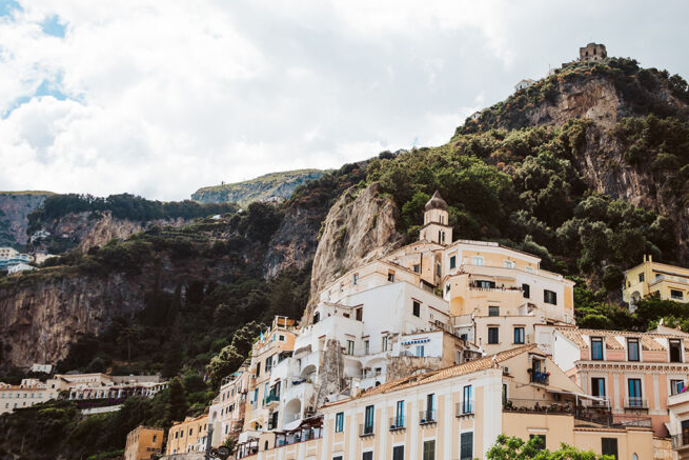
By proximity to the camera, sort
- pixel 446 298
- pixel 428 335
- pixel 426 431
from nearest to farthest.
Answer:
pixel 426 431 → pixel 428 335 → pixel 446 298

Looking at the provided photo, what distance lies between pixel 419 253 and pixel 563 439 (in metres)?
35.7

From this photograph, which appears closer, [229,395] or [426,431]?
[426,431]

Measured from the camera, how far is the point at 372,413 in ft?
144

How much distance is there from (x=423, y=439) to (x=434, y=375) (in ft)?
11.3

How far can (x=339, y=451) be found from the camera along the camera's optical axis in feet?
148

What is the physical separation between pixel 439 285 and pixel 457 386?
29.3 m

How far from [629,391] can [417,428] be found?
1120cm

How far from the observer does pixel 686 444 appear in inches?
1566

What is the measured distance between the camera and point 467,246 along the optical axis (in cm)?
6820

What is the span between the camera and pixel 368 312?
58.5 m

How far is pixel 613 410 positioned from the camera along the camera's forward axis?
43465 mm

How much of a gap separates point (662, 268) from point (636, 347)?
29302mm

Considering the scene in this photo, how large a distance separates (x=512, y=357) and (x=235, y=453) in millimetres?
23383

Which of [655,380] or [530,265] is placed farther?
[530,265]

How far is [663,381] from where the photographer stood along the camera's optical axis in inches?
1741

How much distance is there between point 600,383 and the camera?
44396 mm

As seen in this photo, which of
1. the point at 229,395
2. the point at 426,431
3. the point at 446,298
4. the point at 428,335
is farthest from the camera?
the point at 229,395

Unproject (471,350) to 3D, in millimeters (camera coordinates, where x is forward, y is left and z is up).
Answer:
(55244, -7765, -7311)

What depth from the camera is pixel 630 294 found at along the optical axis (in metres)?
74.4

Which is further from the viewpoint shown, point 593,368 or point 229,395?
point 229,395

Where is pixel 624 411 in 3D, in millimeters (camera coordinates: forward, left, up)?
(43427, -13532, -8770)

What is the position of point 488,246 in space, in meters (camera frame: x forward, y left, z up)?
(67.89, -10.85, -1.28)
